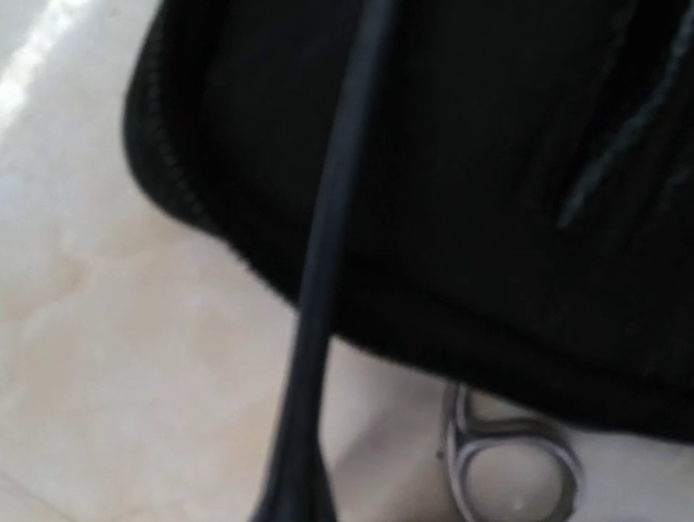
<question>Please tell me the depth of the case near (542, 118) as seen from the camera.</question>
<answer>Approximately 102 millimeters.</answer>
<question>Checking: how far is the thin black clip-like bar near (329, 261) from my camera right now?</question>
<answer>I'd say 83 millimeters.</answer>
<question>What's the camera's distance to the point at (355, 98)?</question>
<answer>It's roughly 88 millimeters from the lens.</answer>
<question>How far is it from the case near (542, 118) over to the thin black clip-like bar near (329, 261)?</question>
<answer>Roughly 41 millimeters.</answer>
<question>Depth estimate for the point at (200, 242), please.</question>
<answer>117 millimeters from the camera.</answer>
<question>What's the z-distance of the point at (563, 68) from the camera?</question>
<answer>The point at (563, 68) sits about 100 millimeters away.</answer>
